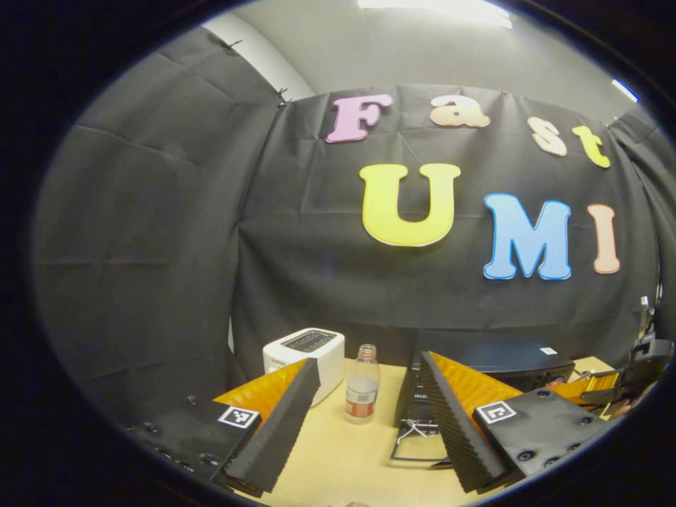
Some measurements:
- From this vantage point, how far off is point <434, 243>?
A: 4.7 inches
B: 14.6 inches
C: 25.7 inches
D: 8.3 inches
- C
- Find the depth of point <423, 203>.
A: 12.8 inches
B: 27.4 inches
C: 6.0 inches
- B
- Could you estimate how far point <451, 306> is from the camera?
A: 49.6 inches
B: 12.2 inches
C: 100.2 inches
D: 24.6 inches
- D
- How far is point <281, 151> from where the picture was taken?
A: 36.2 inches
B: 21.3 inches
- A
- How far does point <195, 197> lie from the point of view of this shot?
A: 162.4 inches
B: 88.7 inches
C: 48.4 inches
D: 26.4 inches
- D
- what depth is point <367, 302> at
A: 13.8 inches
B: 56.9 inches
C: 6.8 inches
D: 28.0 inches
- D
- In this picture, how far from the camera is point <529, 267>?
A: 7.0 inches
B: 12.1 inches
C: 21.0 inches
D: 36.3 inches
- C
